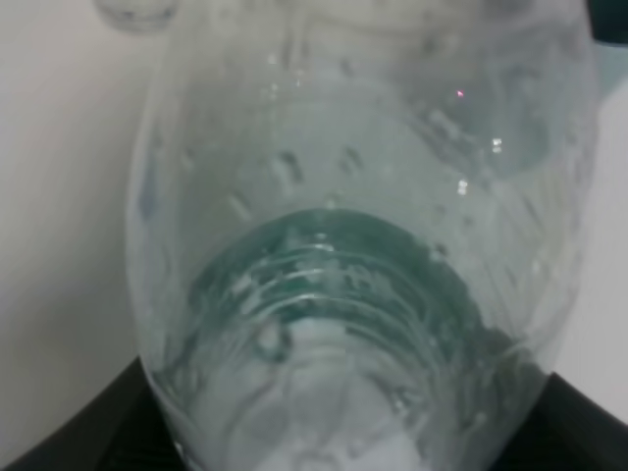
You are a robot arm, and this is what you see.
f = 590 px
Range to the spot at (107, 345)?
The estimated depth of the spot at (107, 345) from the camera is 23.6 centimeters.
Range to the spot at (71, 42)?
The estimated depth of the spot at (71, 42) from the camera is 30.2 centimeters.
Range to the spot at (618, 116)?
The estimated depth of the spot at (618, 116) from the camera is 32.4 centimeters.
